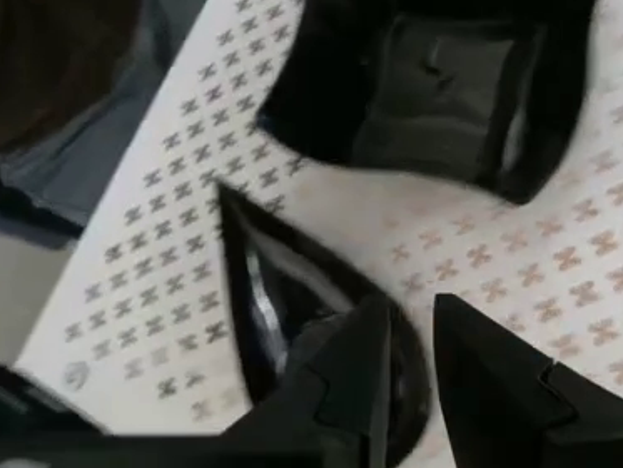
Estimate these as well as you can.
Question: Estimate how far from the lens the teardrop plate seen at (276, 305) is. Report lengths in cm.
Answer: 16.4

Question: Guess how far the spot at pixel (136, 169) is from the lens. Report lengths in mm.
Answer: 224

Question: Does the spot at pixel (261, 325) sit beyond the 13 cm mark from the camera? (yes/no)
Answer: yes

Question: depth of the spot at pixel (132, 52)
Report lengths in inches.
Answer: 30.5

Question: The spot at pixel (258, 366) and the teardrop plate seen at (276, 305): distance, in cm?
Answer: 1.9

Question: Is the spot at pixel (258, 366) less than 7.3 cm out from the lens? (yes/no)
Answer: no

